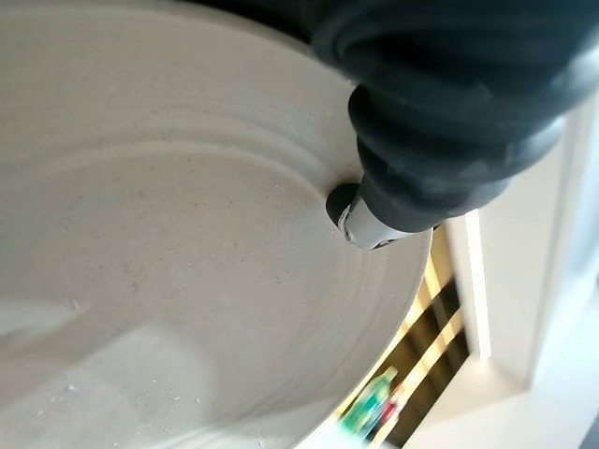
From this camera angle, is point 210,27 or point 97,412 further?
point 97,412

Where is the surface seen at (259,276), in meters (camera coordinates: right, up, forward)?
(-0.023, -0.018, 0.146)

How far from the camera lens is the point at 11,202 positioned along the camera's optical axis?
102 mm

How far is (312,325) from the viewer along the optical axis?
0.541ft

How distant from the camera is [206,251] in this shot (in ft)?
0.442

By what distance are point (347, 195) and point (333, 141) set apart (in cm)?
2.2

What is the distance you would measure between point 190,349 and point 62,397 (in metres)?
0.057

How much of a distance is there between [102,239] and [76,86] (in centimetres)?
5.9

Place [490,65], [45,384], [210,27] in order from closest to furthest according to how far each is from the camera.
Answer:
1. [490,65]
2. [210,27]
3. [45,384]

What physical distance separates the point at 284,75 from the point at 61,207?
0.097 metres

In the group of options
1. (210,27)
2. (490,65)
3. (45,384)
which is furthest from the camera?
(45,384)

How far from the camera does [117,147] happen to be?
0.361ft

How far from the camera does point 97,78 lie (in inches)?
3.73

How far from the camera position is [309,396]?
0.560ft

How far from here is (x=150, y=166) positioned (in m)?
0.118

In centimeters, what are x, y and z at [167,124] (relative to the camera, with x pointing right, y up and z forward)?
(-5.2, 4.4, 11.1)

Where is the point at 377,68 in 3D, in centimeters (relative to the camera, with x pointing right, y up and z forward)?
(1.3, 3.1, 5.3)

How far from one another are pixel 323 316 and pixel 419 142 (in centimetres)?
12.1

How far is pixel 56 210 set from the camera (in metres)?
0.111

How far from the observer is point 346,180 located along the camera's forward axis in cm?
12.7

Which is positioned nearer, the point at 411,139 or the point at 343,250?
the point at 411,139

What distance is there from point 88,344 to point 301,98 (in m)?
0.144

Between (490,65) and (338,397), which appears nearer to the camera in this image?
(490,65)
